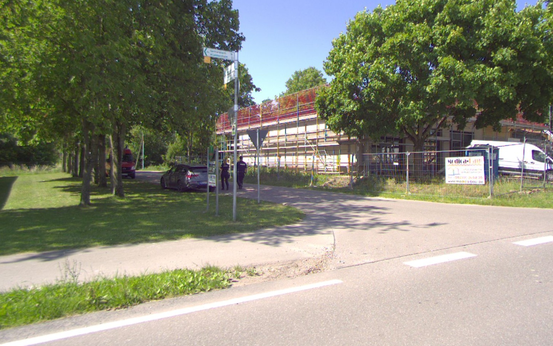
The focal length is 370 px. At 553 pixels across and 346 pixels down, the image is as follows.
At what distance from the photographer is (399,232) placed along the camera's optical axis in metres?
7.67

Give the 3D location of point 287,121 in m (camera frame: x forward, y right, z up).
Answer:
(32.08, 0.98, 4.28)

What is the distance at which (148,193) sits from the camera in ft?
55.3

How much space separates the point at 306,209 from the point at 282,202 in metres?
1.64

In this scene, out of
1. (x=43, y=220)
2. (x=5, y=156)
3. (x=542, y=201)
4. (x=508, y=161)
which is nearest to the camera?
(x=43, y=220)

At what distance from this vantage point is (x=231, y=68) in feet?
30.1

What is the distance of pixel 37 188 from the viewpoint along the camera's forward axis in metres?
20.8

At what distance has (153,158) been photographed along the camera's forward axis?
223 feet

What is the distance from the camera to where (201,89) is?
14.8 m

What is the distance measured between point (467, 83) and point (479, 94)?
58.5 inches

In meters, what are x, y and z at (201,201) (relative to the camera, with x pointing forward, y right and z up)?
(13.79, -2.74, -0.98)

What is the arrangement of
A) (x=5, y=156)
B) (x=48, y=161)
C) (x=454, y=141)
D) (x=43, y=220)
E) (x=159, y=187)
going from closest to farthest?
(x=43, y=220)
(x=159, y=187)
(x=454, y=141)
(x=5, y=156)
(x=48, y=161)

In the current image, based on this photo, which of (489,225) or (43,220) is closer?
(489,225)

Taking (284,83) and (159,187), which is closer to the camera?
(159,187)

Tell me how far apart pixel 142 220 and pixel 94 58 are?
4.29 metres

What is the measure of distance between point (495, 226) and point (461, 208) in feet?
9.73

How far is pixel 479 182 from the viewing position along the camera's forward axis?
16383 millimetres

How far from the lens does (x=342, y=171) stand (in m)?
25.2

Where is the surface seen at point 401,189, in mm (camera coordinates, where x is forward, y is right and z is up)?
(16911, 5627, -703)

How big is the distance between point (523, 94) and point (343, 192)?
9.71m

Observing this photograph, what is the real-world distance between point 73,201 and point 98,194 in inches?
92.6

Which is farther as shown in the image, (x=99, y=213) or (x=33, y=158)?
(x=33, y=158)

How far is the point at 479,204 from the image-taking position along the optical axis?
1273 centimetres
